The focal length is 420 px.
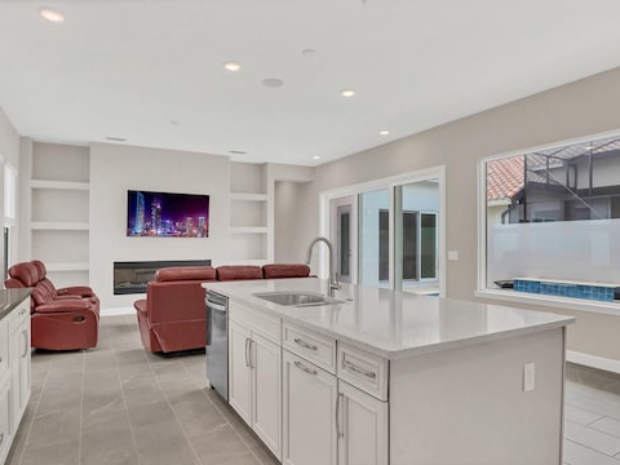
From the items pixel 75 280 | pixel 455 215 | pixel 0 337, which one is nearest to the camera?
pixel 0 337

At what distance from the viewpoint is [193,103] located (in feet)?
16.6

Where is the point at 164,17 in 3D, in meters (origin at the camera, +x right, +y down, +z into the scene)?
(-1.06, -1.58, 3.10)

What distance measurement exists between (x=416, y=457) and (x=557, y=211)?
4.07 meters

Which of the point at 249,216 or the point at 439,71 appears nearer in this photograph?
the point at 439,71

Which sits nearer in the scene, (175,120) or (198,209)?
(175,120)

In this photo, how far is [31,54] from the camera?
12.4ft

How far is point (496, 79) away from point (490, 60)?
525 millimetres

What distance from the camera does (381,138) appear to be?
6.76 meters

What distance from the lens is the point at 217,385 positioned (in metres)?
3.30

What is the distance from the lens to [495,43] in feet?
11.3

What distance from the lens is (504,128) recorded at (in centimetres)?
503

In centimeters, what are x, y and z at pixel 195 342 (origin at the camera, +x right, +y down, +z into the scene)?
(-124, 120, 458)

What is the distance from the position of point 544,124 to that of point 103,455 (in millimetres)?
5007

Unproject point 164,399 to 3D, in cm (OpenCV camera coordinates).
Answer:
(-115, 133, 336)

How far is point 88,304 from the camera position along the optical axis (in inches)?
195

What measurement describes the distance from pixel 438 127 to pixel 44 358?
5654 mm

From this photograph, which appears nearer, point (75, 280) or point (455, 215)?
point (455, 215)

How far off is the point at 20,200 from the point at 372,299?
6.52m

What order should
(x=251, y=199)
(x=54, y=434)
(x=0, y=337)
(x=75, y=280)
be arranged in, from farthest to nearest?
1. (x=251, y=199)
2. (x=75, y=280)
3. (x=54, y=434)
4. (x=0, y=337)

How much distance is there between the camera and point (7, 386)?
7.62 feet

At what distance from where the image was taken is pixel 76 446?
262 cm

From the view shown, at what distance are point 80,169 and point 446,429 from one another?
774 cm
